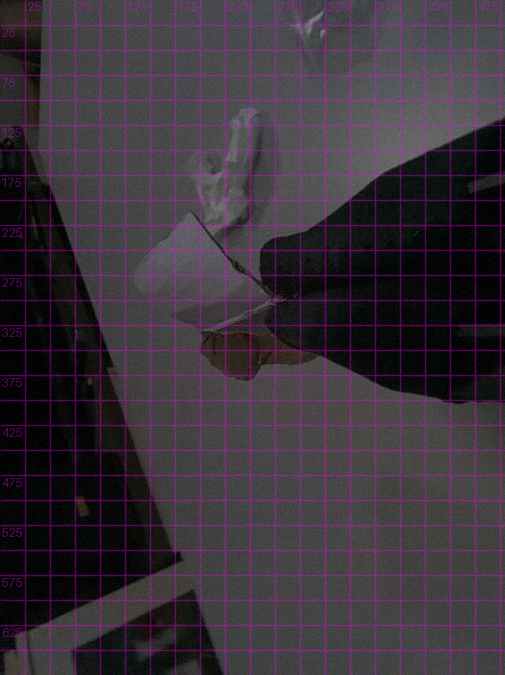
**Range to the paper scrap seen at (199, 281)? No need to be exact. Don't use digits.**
One hundred eleven millimetres.

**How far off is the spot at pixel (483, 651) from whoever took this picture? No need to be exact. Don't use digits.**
Two hundred eleven millimetres.

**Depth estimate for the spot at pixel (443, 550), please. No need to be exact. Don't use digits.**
Two hundred twenty-three millimetres.

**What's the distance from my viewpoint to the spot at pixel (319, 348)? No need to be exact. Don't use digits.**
Seventy-eight millimetres.

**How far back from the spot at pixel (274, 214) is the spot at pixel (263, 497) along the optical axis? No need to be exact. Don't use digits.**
Fifty-seven millimetres.

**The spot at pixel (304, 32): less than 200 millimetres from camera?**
No.

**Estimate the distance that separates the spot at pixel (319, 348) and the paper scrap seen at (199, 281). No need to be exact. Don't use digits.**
Forty-five millimetres.

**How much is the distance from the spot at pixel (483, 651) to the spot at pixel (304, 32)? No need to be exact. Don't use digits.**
Three hundred sixty millimetres.

